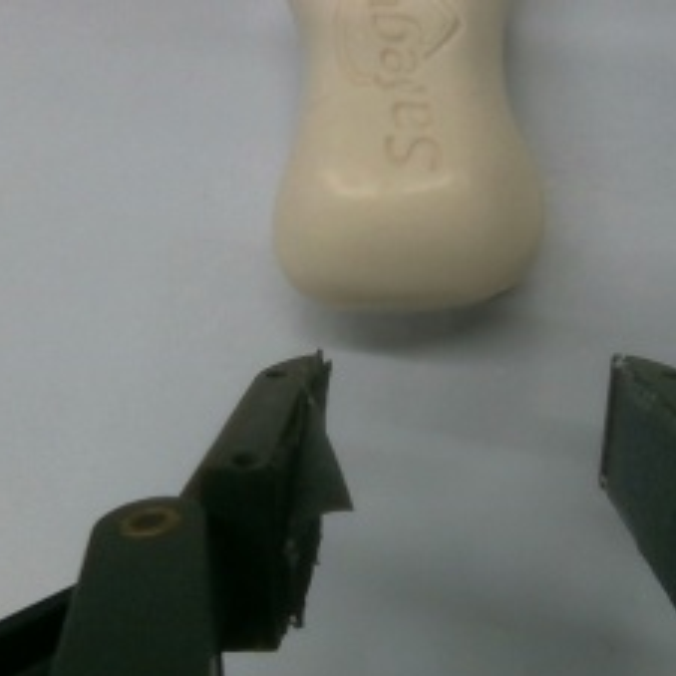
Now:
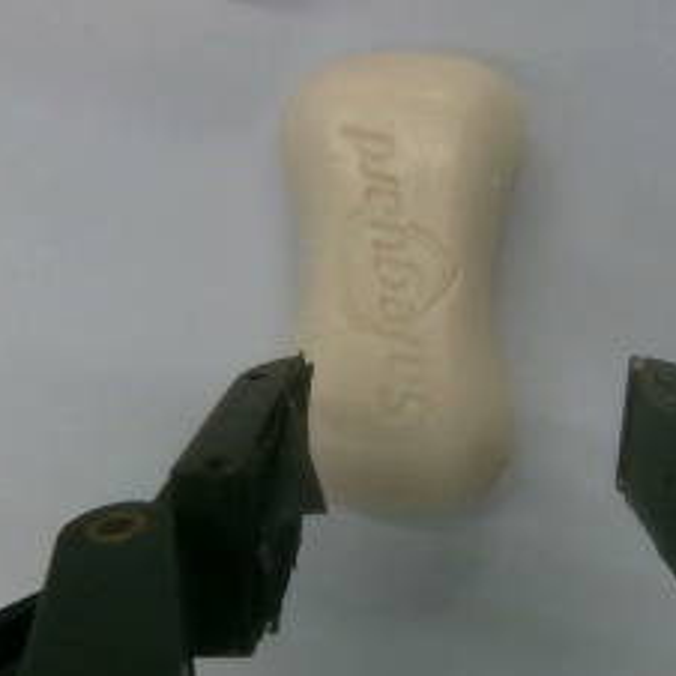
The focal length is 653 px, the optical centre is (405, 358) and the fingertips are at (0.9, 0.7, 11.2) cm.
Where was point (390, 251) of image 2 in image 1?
[388, 7]
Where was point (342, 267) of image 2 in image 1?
[339, 30]
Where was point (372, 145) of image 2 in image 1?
out of view
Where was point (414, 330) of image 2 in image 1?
[417, 77]
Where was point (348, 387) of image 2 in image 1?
[351, 141]
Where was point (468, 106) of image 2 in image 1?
out of view
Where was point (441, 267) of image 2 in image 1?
[441, 15]
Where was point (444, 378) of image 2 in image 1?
[454, 123]
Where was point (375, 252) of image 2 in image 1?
[372, 10]
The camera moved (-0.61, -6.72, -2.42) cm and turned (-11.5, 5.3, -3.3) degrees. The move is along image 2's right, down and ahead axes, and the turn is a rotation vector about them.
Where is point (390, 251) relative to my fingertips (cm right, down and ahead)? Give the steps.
Same point in image 1: (388, 7)
Lens distortion: small
Corrected for the turn = (388, 7) rotated by (11.5, -5.3, 3.3) degrees = (348, -190)
Shift in y = -190 - 251 = -441 px
Pixels from centre = -190 - 358 = -548 px
Depth = (focal length · move down - pixels from centre · move ahead) / shift = (653 · (-6.72) - (-548) · (-2.42)) / (-441) = (-4388.16 - 1326.16) / (-441) = -5714.32 / (-441) = 13.0 cm
Right of the camera = (x - centre x) · depth / focal length = (390 - 405) · 13.0 / 653 = -0.3 cm
Down from the camera = (y - centre y) · depth / focal length = (251 - 358) · 13.0 / 653 = -2.1 cm
Offset = (right, down, depth) - fingertips = (-0.3, -2.1, 13.0) - (0.9, 0.7, 11.2) = (-1.2, -2.8, 1.8) cm
Between the fingers? no
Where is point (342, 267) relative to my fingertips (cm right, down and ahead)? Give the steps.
Same point in image 1: (339, 30)
Lens distortion: small
Corrected for the turn = (339, 30) rotated by (11.5, -5.3, 3.3) degrees = (290, -167)
Shift in y = -167 - 267 = -434 px
Pixels from centre = -167 - 358 = -525 px
Depth = (focal length · move down - pixels from centre · move ahead) / shift = (653 · (-6.72) - (-525) · (-2.42)) / (-434) = (-4388.16 - 1270.5) / (-434) = -5658.66 / (-434) = 13.0 cm
Right of the camera = (x - centre x) · depth / focal length = (342 - 405) · 13.0 / 653 = -1.3 cm
Down from the camera = (y - centre y) · depth / focal length = (267 - 358) · 13.0 / 653 = -1.8 cm
Offset = (right, down, depth) - fingertips = (-1.3, -1.8, 13.0) - (0.9, 0.7, 11.2) = (-2.2, -2.5, 1.8) cm
Between the fingers? no
